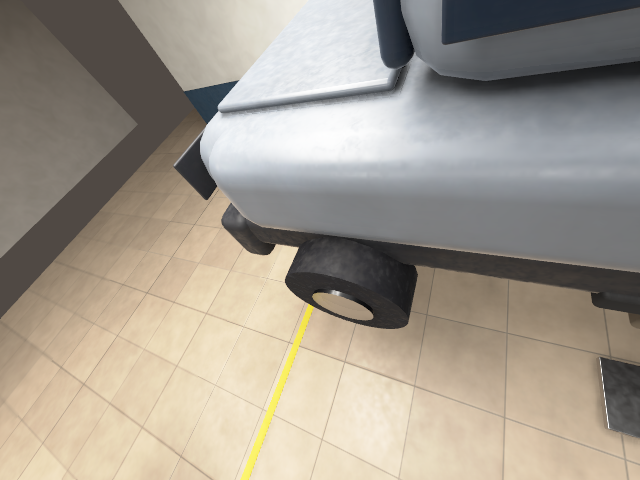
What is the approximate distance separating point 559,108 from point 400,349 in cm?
214.5

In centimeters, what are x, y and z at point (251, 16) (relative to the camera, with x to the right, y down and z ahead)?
(-97.4, -317.7, 384.3)

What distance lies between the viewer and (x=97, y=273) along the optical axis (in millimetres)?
4447

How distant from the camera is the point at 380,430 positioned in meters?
2.064

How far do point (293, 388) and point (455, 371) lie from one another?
4.513 feet

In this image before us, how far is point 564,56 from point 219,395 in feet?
10.382

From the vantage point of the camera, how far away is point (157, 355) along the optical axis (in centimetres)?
313.1

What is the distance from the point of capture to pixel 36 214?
252.60 inches

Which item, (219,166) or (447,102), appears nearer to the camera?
(447,102)

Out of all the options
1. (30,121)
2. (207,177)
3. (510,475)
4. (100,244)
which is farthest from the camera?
(30,121)

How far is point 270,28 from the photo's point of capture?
12.760 ft

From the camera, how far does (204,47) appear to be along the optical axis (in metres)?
4.505

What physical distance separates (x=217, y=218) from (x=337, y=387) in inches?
119.87

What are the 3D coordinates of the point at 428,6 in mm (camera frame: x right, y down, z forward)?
(217, -468, 541)

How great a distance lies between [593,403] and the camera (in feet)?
5.834

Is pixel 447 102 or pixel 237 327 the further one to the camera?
pixel 237 327

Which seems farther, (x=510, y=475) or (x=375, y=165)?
(x=510, y=475)

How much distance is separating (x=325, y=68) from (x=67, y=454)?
4.278 meters

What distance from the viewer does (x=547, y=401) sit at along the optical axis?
1855 mm

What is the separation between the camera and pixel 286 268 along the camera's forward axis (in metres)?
3.233

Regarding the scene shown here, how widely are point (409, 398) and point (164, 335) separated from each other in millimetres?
2822

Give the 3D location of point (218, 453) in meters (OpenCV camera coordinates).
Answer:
(-0.878, 1.848, 2.340)

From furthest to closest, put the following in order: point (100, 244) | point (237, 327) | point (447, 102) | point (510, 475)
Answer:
1. point (100, 244)
2. point (237, 327)
3. point (510, 475)
4. point (447, 102)
